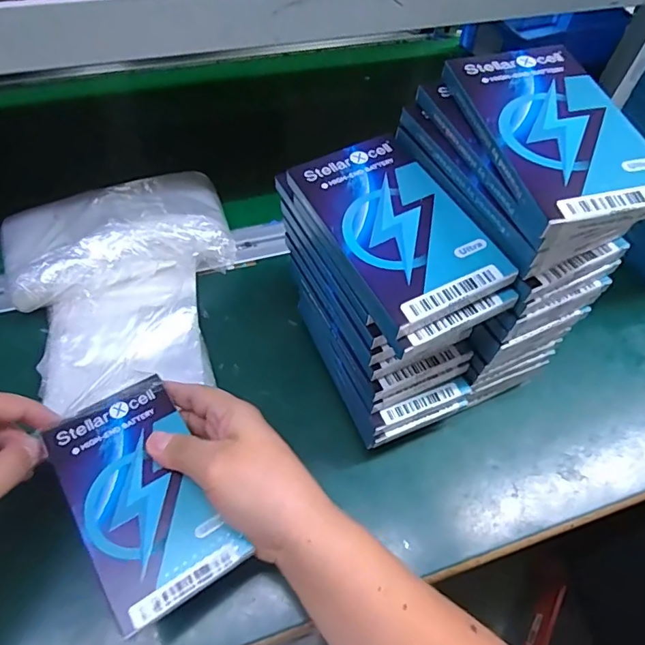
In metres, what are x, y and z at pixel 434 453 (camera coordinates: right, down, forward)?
(0.085, 0.100, 0.376)

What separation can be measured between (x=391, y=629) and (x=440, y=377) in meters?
0.154

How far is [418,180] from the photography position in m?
0.306

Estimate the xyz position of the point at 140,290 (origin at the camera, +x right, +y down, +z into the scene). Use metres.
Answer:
(-0.153, -0.027, 0.417)

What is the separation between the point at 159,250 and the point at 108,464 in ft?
0.631

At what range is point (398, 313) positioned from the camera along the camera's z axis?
25.8 cm

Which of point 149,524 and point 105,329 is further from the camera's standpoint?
point 105,329

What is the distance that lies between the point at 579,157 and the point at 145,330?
1.056ft

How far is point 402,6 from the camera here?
0.356 metres

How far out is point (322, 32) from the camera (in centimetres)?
35.5

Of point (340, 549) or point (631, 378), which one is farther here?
point (631, 378)

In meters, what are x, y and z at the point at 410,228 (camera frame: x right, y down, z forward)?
(0.051, -0.054, 0.285)

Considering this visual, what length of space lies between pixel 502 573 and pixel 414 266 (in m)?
0.961

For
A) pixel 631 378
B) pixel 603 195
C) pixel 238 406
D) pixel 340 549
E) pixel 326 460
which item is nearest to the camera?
pixel 603 195

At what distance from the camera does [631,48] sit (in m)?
0.437

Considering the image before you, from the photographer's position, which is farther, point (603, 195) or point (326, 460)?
point (326, 460)

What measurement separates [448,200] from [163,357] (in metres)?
0.243

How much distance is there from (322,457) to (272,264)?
196mm

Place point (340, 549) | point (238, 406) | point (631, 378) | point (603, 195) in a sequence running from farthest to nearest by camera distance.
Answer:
point (631, 378), point (238, 406), point (340, 549), point (603, 195)

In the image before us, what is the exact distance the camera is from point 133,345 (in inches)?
15.33

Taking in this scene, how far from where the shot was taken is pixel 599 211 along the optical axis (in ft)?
0.764

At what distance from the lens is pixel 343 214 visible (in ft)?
0.957

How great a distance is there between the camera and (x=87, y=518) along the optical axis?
0.913ft
